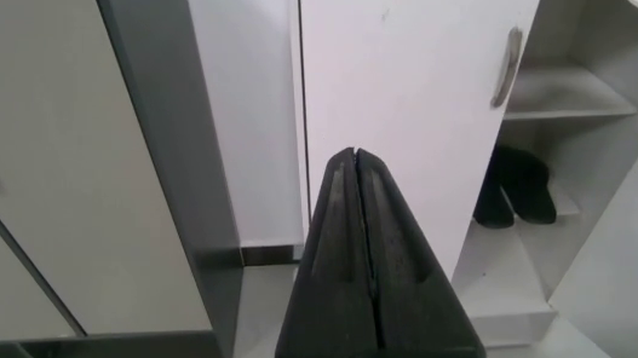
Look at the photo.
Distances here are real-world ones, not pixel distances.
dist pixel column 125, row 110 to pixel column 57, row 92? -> 6.8 centimeters
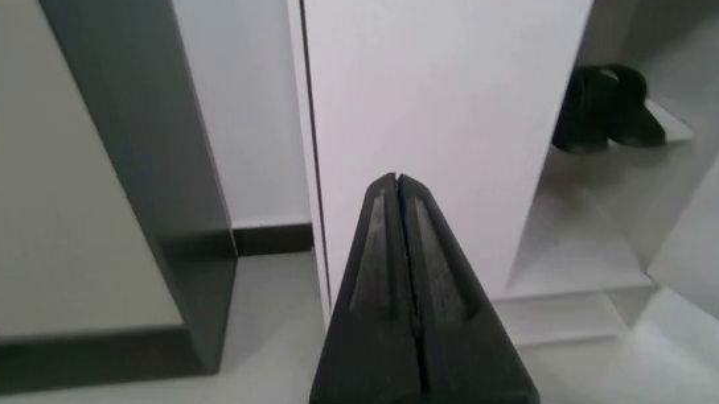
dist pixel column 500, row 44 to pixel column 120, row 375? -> 67.0 centimeters
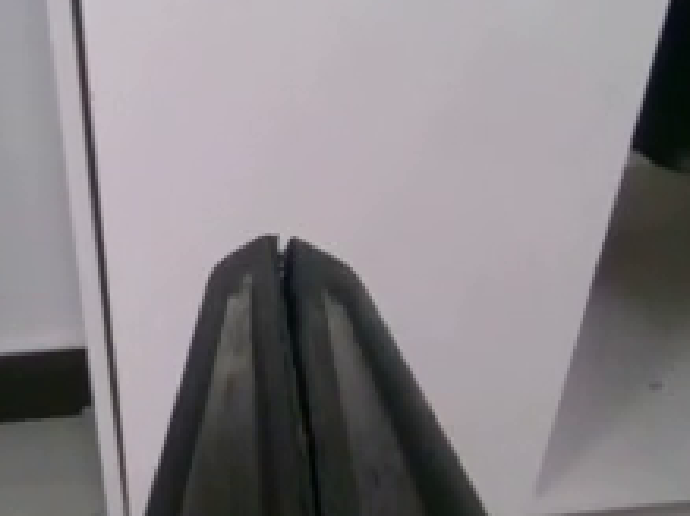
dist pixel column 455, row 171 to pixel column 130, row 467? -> 22.2 centimeters
